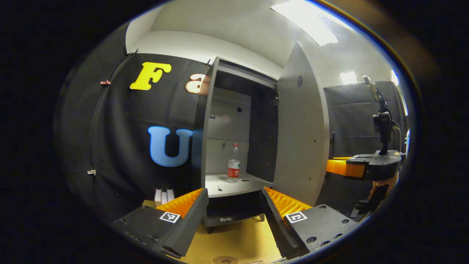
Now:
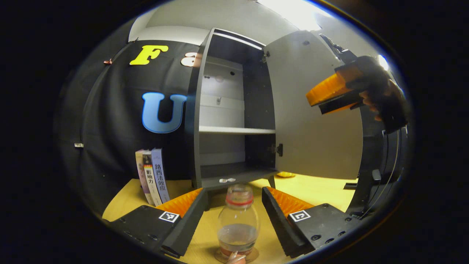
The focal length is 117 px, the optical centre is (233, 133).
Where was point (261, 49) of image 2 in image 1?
[273, 86]
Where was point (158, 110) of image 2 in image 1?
[165, 145]
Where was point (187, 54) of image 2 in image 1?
[192, 76]
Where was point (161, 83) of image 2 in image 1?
[165, 115]
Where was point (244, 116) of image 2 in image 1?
[247, 159]
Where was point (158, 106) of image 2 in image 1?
[164, 141]
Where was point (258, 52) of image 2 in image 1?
[269, 90]
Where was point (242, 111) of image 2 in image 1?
[246, 153]
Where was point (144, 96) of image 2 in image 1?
[150, 130]
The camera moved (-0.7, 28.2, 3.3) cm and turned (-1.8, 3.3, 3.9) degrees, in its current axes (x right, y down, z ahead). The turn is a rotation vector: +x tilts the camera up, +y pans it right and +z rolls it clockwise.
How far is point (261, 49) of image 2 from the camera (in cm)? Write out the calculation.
Same point in image 1: (273, 86)
Lens distortion: too large to triangulate
Estimated depth ≈ 55.1 cm
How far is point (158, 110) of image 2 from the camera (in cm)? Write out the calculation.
Same point in image 1: (165, 145)
Lens distortion: too large to triangulate
Estimated depth ≈ 66.0 cm
